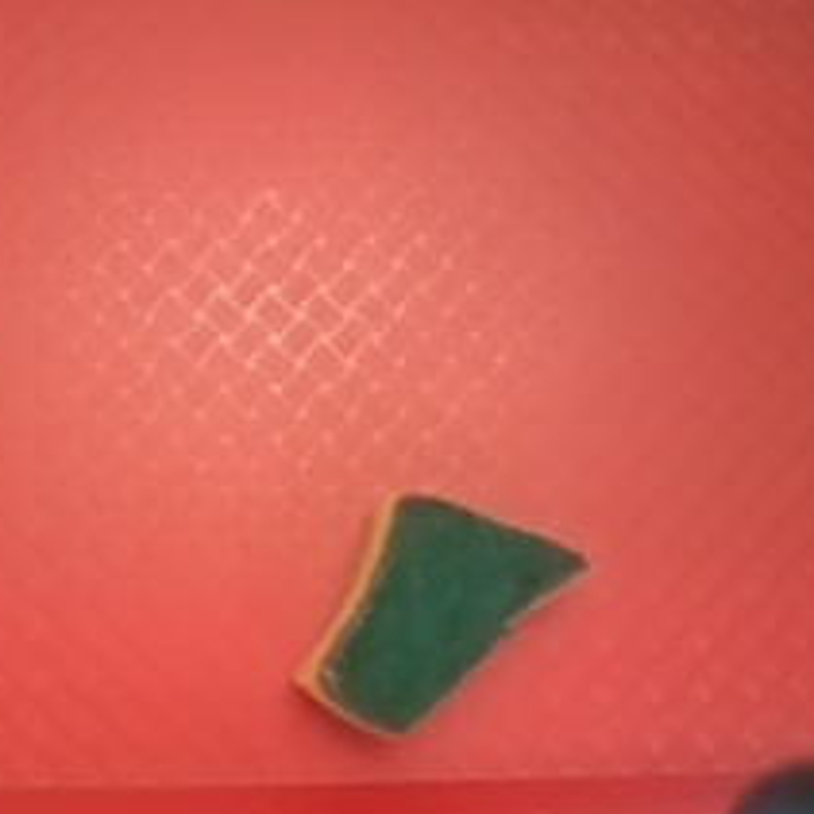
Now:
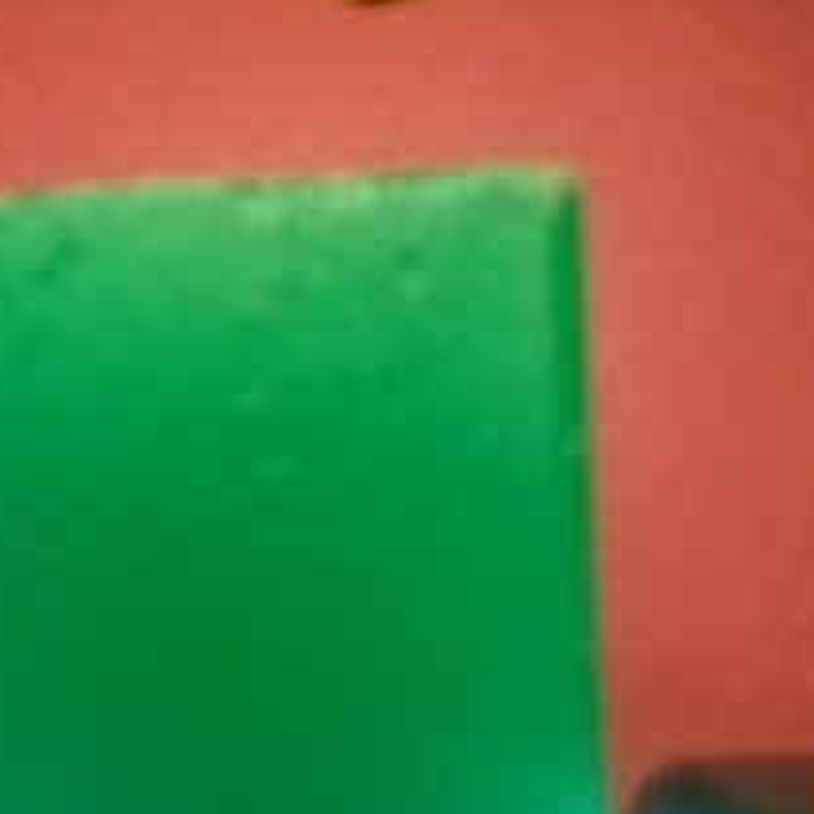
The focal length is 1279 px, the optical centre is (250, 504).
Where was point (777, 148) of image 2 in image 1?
[516, 87]
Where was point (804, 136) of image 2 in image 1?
[536, 82]
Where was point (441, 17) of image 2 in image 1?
out of view
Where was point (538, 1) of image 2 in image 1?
out of view
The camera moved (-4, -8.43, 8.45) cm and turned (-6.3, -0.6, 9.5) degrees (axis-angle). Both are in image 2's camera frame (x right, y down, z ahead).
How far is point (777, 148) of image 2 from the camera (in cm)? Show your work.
Match in image 1: (516, 87)
Lens distortion: too large to triangulate
Depth by eye ~ 20.8 cm
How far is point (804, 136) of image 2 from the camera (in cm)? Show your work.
Match in image 1: (536, 82)
Lens distortion: too large to triangulate
Depth by eye ~ 20.8 cm
